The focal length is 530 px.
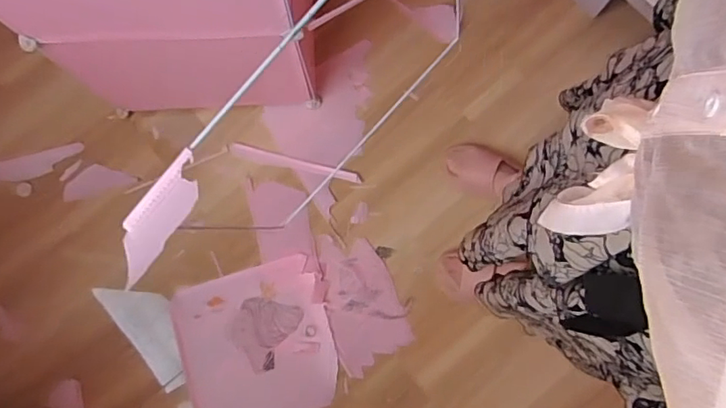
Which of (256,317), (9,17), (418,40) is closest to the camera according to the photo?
(9,17)

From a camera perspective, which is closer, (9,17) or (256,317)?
(9,17)

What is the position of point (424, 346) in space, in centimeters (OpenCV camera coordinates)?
(13.7, 32.0, 118.4)

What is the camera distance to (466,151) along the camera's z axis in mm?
1244

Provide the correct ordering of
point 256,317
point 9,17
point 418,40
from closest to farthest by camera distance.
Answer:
1. point 9,17
2. point 256,317
3. point 418,40

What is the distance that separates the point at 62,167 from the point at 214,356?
1.958ft

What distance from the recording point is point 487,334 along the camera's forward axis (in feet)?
3.865

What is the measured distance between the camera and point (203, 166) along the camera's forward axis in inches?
51.03

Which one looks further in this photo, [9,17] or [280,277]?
[280,277]

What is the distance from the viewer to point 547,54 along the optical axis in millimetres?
1342

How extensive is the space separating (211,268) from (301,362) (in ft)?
1.028

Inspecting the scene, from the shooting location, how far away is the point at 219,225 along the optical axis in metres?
1.305

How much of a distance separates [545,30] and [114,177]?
1139 millimetres

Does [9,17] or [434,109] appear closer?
[9,17]

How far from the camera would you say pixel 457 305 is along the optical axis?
3.946 feet

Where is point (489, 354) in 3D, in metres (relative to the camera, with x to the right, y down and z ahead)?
(0.282, 0.336, 1.174)

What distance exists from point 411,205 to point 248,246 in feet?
1.301

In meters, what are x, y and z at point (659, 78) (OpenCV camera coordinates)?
(0.218, -0.092, 0.387)

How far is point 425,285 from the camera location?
3.999 feet

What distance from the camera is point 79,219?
4.133ft

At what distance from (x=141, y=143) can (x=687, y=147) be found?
1.282m

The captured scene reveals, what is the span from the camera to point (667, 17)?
54.0 cm

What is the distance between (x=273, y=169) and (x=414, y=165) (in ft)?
1.121
